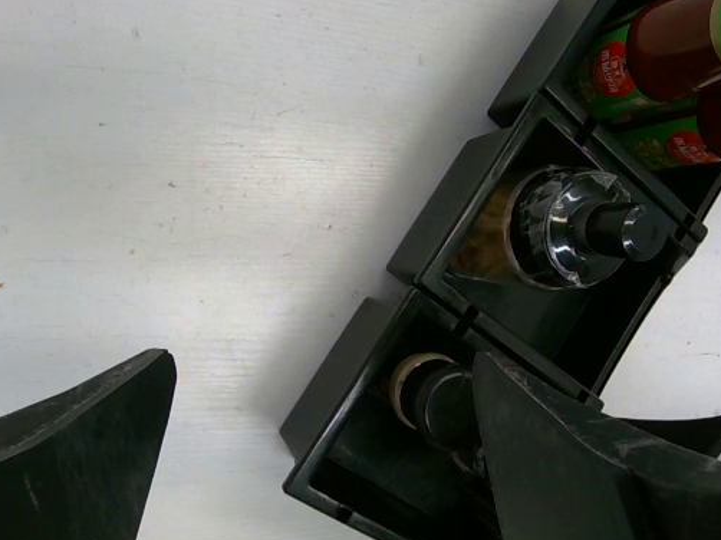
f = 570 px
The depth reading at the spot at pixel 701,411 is 45.8 cm.
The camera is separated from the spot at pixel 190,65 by 31.4 cm.
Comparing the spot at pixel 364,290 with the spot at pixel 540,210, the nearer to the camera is the spot at pixel 540,210.
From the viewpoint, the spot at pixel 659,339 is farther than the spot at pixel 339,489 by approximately 13.9 cm.
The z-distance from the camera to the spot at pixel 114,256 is 30.6 cm.
